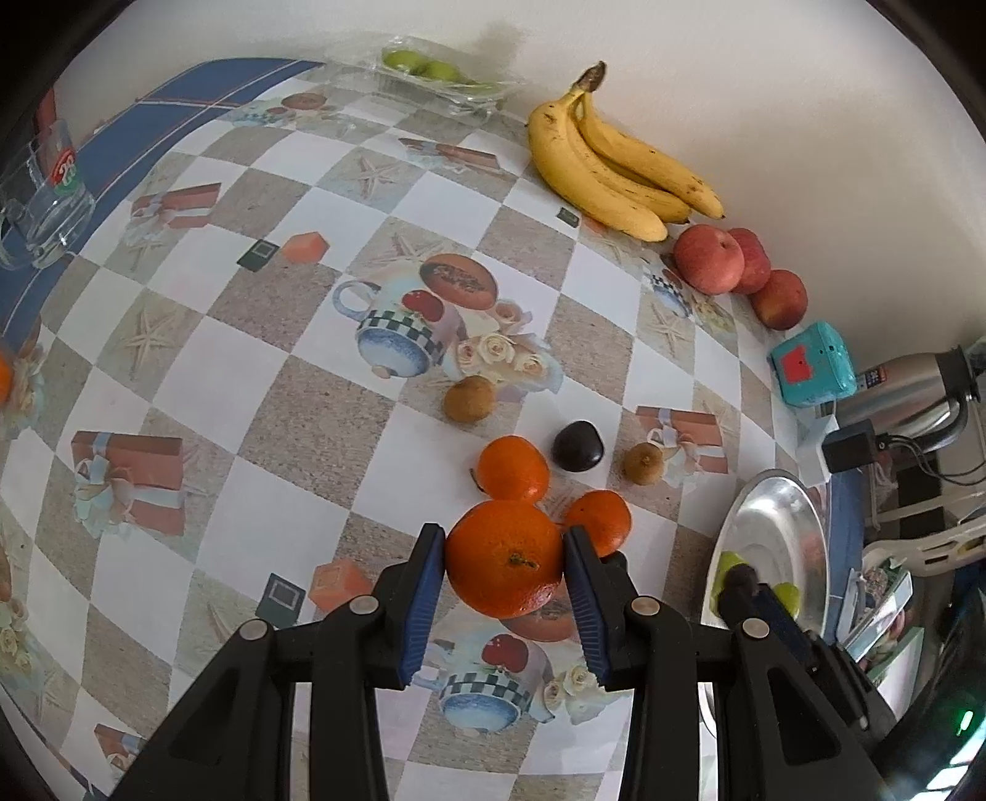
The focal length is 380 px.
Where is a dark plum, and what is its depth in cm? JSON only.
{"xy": [577, 445], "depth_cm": 20.2}
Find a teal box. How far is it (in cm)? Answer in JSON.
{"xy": [812, 364], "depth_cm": 29.7}
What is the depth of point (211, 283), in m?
0.167
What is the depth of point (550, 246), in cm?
26.0
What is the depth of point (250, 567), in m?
0.143
